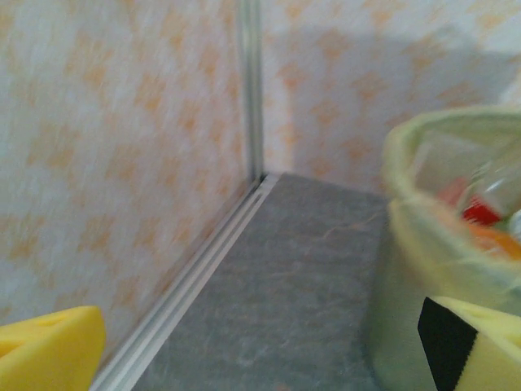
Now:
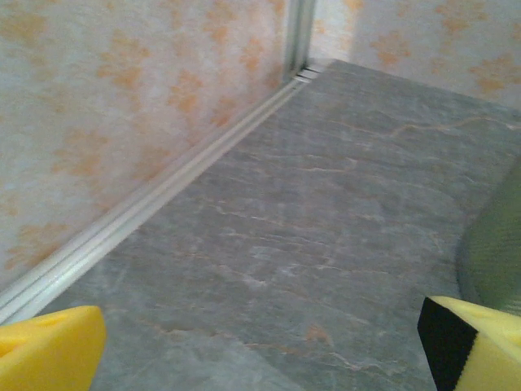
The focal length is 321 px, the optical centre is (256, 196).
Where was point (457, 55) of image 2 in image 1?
[361, 170]
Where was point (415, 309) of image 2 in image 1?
[337, 364]
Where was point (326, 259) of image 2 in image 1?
[285, 339]
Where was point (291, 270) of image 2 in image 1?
[265, 350]
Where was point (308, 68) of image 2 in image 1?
[265, 178]
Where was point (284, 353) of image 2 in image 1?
out of view
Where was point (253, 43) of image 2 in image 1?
[223, 178]
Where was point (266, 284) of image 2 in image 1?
[251, 362]
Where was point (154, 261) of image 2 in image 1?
[183, 357]
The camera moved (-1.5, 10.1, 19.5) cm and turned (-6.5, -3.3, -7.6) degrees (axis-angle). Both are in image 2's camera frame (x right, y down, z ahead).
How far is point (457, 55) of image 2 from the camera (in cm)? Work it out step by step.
In image 1: (361, 170)
Lens distortion: small
Without the rotation = (361, 170) rotated by (6.5, 3.3, 7.6) degrees = (389, 148)
Parallax in y = 148 - 55 = 93 px
Pixels from centre = 148 - 196 = -48 px
Depth = (focal length * move down - pixels from centre * move ahead) / parallax = (321 * 10.1 - (-48) * 19.5) / 93 = (3242.1 - (-936)) / 93 = 4178.1 / 93 = 44.9 cm
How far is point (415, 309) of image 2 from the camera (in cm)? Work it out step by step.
In image 1: (337, 364)
Lens distortion: small
Without the rotation = (337, 364) rotated by (6.5, 3.3, 7.6) degrees = (332, 332)
Parallax in x = 332 - 415 = -83 px
Pixels from centre = 332 - 256 = 76 px
Depth = (focal length * move right - pixels from centre * move ahead) / parallax = (321 * (-1.5) - 76 * 19.5) / (-83) = (-481.5 - 1482) / (-83) = -1963.5 / (-83) = 23.7 cm
